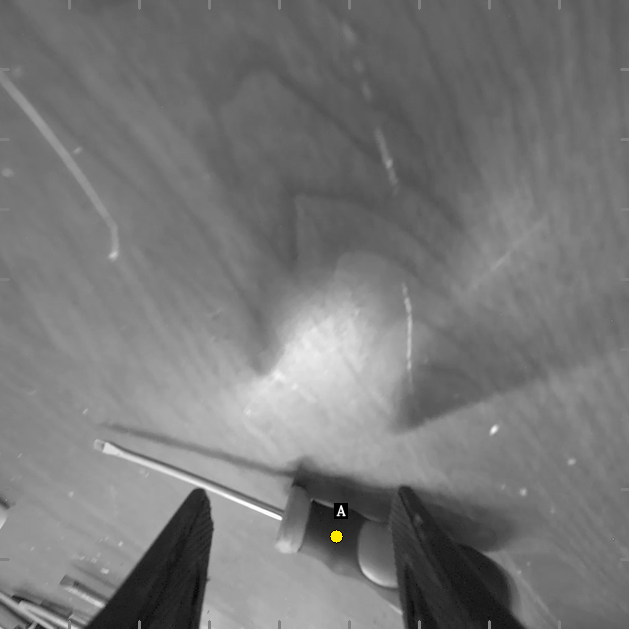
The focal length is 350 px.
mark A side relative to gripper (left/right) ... Right.
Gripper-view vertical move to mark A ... Down.
